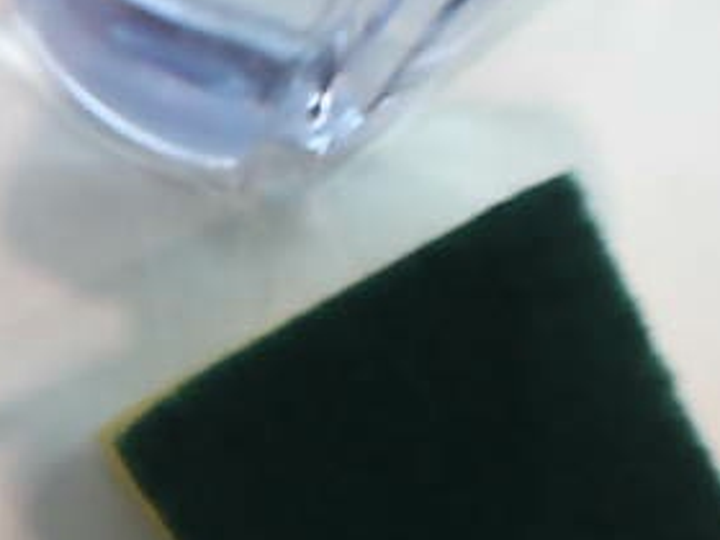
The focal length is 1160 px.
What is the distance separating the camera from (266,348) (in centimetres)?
14.2

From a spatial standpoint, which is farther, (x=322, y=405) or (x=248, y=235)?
(x=248, y=235)

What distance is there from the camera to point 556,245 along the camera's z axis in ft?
0.502

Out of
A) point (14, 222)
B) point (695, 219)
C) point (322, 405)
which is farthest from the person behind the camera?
point (695, 219)

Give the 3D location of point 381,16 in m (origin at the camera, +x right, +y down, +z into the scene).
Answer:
(0.004, -0.038, 0.183)

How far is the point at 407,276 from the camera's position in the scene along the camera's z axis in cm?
14.7

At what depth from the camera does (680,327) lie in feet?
0.616

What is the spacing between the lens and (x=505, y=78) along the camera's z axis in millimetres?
186

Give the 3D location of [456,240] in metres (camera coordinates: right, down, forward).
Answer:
(0.012, -0.004, 0.150)

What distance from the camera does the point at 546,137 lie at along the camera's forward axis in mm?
187

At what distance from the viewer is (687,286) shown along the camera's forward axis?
0.189 meters

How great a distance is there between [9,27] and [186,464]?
0.223 feet

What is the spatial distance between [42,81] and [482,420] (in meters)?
0.075

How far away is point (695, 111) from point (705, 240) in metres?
0.022

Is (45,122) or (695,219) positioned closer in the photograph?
(45,122)

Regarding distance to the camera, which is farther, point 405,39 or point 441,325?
point 405,39

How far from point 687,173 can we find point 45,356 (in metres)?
0.104

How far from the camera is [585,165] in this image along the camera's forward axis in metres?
0.188

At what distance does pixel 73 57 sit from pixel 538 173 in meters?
0.069

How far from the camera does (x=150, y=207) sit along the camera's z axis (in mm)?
171

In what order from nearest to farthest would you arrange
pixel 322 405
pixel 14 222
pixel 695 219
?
pixel 322 405 < pixel 14 222 < pixel 695 219

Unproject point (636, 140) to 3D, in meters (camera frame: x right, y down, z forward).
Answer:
(0.045, -0.022, 0.191)

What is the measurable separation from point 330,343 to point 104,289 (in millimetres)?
40
